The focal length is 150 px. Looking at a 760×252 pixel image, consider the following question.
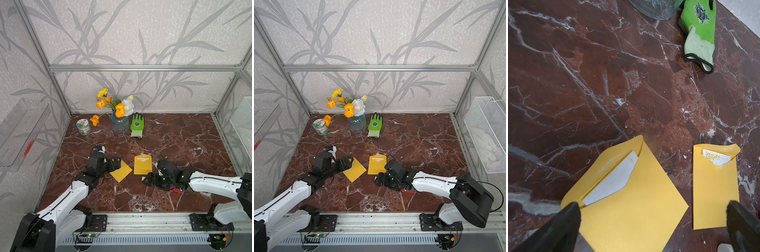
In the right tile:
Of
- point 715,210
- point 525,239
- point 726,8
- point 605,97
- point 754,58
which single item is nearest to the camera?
point 525,239

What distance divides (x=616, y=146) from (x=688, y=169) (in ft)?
0.405

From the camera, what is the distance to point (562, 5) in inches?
7.86

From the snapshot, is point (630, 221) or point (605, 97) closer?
point (630, 221)

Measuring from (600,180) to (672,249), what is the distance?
0.405ft

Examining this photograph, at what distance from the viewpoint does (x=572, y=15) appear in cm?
20.2

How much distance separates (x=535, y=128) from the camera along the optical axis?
15.9cm

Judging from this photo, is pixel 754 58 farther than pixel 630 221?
Yes

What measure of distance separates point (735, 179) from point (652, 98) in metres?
0.204

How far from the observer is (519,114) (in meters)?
0.157

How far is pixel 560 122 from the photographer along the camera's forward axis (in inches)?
6.61

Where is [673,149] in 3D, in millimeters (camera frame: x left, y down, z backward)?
(-59, 32, -215)

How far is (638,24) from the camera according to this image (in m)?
0.244

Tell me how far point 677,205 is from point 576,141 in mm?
148

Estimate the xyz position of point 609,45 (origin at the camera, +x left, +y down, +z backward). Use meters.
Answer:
(0.032, -0.106, -0.214)

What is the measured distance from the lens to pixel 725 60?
33.1cm

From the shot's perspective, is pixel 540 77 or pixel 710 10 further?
pixel 710 10

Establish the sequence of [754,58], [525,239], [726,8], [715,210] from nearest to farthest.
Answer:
[525,239], [715,210], [754,58], [726,8]

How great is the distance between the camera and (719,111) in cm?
27.9

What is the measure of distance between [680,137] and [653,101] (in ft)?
0.219

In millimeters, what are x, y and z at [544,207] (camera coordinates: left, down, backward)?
(79, 69, -146)

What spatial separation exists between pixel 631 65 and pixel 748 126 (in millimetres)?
291

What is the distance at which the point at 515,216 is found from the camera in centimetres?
13.9
